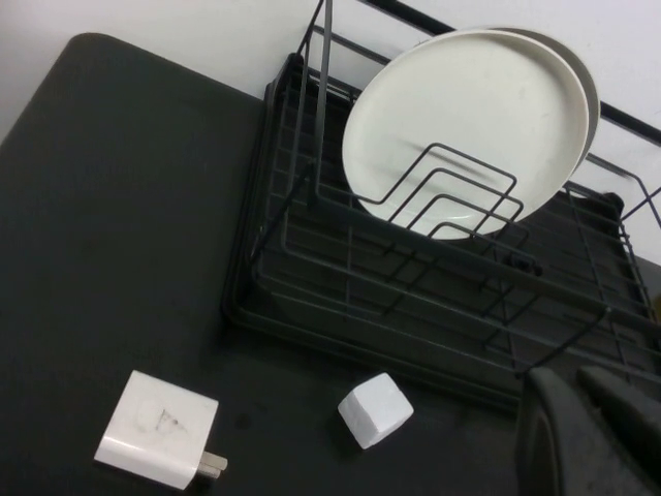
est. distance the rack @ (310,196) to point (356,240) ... 18.6 cm
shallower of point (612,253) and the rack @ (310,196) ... the rack @ (310,196)
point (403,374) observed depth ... 48.5 cm
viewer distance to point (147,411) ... 35.6 cm
